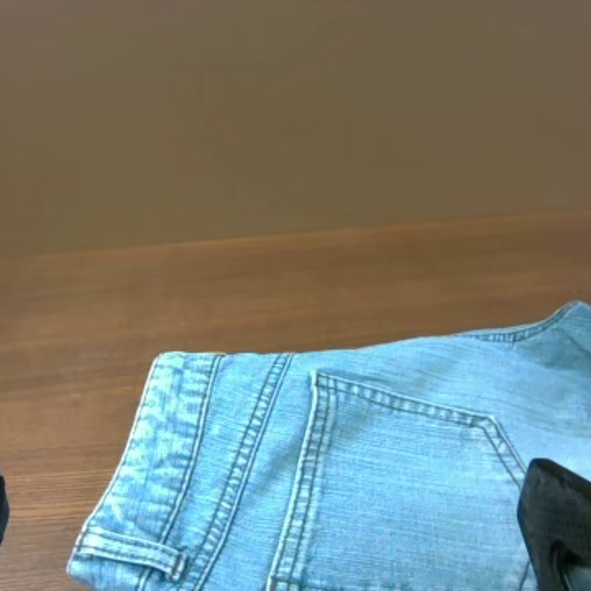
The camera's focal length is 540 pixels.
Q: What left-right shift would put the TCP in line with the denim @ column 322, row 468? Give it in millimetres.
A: 31 mm to the right, more or less.
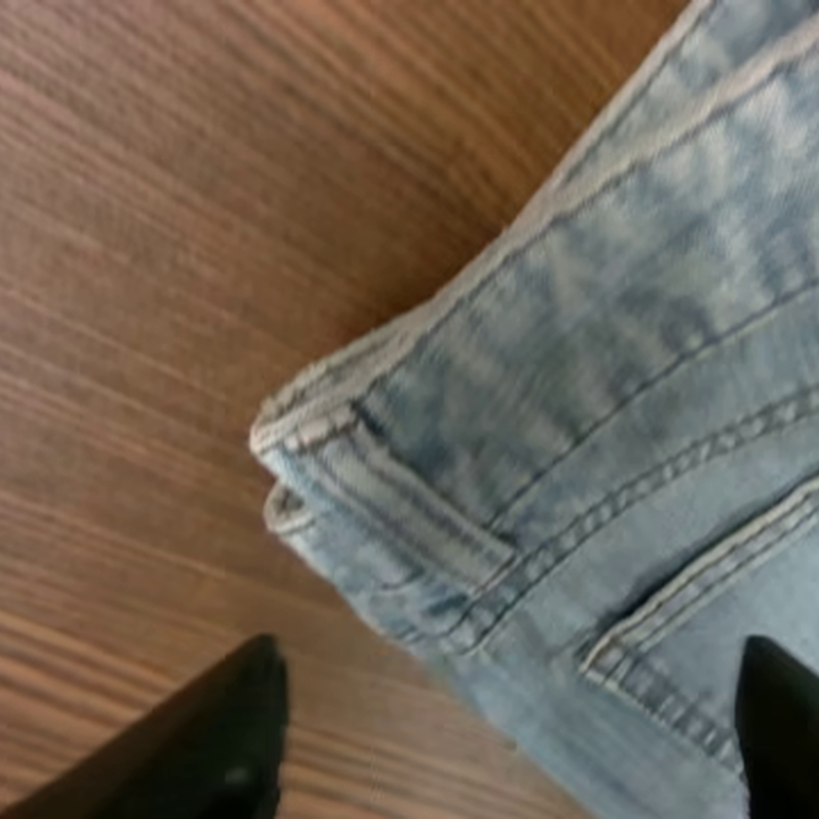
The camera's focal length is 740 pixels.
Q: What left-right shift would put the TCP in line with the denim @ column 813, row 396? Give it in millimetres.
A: 56 mm to the right, more or less.
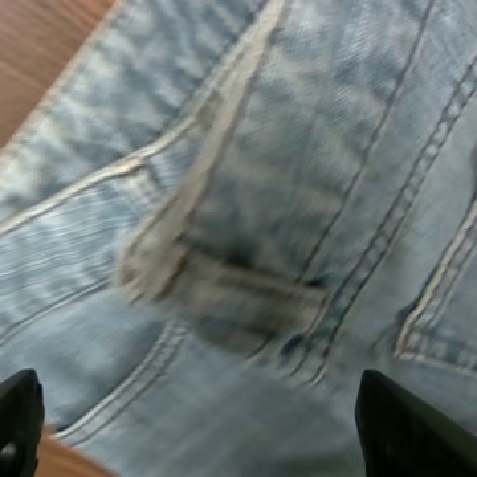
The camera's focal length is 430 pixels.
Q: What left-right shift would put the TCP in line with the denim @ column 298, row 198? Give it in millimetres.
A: 38 mm to the right, more or less.
